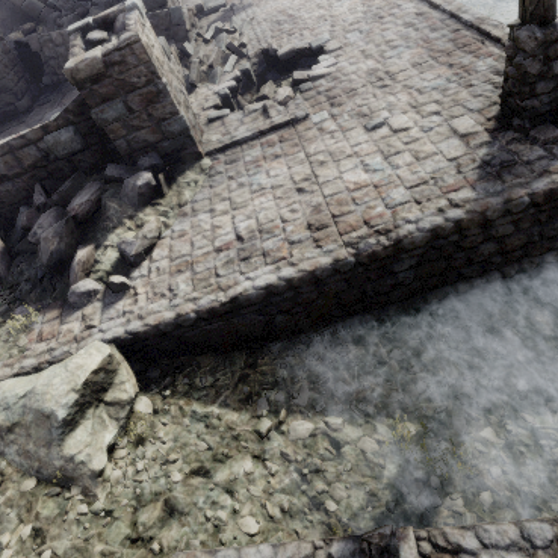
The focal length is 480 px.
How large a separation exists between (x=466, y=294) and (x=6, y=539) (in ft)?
18.4

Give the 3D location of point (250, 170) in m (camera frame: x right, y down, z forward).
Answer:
(-0.48, -1.81, 7.72)

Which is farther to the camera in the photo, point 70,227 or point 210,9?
point 210,9

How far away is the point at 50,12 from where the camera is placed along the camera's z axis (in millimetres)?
17794

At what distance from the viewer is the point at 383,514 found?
5062 mm

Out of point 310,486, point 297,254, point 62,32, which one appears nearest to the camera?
point 310,486

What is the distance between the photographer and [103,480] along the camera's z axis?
5.13 meters

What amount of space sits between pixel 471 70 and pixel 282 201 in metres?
3.86

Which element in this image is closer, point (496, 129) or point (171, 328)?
point (171, 328)

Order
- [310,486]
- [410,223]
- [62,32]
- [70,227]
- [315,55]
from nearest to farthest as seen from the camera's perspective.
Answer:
[310,486]
[410,223]
[70,227]
[315,55]
[62,32]

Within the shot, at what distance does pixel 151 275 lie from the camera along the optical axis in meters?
6.72

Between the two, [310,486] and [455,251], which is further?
[455,251]

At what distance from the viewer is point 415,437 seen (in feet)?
18.0

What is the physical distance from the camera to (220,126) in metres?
9.13

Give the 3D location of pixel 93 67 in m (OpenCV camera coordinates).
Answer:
(-2.88, -3.27, 6.84)

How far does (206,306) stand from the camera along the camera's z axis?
5.85 meters

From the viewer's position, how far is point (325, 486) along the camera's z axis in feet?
17.2

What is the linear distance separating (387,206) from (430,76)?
323 cm

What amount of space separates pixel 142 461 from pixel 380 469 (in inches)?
95.4

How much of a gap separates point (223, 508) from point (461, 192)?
432cm

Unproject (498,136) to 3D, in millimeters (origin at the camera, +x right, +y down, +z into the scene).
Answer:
(2855, -1898, 6343)

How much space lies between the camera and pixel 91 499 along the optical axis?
507cm

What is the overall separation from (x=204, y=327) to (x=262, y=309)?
743mm
